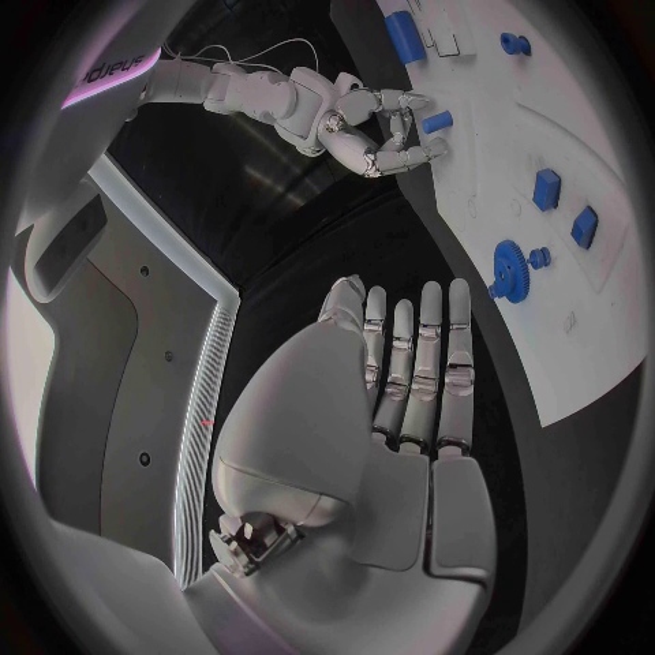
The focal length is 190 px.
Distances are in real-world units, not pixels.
Euclidean the point at (317, 294)–the point at (266, 276) ... 62 centimetres
range to the point at (266, 276) ... 141 centimetres
the point at (317, 294) depth ... 101 centimetres
camera range to the point at (229, 298) ... 148 centimetres
the point at (227, 198) depth estimate ... 99 centimetres
the point at (396, 214)/the point at (336, 221) farther from lens ... the point at (336, 221)
camera depth of the point at (224, 142) ... 74 centimetres
